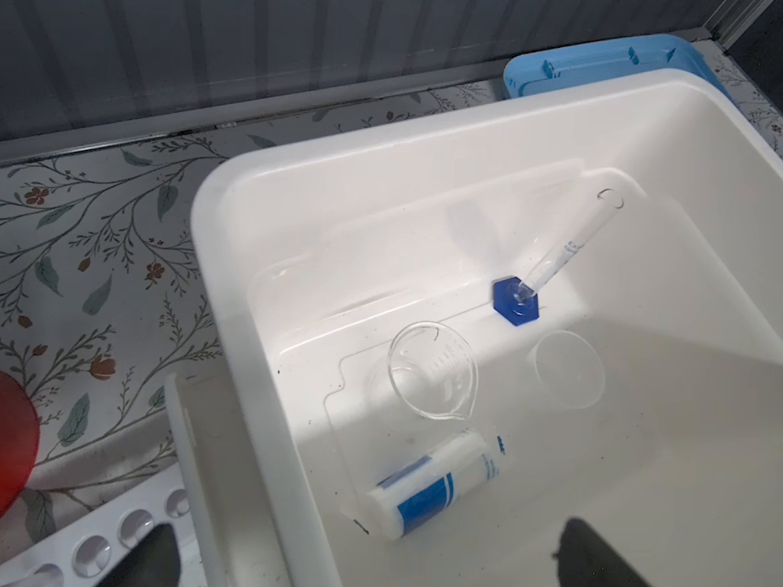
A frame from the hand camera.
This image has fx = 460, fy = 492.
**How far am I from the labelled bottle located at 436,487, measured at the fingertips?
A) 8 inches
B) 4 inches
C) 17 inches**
A)

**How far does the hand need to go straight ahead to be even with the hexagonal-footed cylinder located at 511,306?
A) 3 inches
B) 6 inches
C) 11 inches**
C)

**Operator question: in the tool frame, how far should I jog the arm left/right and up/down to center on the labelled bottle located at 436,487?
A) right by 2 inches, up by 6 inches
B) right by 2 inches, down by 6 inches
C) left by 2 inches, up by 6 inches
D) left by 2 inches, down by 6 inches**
B)

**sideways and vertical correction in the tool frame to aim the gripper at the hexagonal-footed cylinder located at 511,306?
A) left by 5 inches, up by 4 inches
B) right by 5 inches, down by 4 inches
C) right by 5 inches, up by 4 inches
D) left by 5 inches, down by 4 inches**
B)

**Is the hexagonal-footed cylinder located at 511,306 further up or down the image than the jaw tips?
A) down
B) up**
B)

